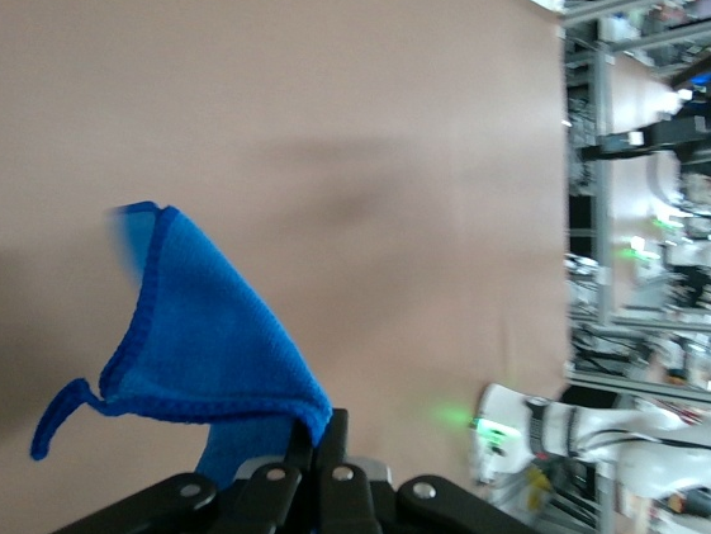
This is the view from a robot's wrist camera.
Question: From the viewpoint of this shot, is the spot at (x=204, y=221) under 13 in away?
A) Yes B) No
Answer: B)

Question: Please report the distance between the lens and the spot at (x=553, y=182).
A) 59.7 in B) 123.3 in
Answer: A)

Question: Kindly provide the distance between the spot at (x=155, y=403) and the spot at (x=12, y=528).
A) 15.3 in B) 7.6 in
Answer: A)

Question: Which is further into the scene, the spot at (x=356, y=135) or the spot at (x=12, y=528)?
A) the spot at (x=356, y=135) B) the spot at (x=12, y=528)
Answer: A)

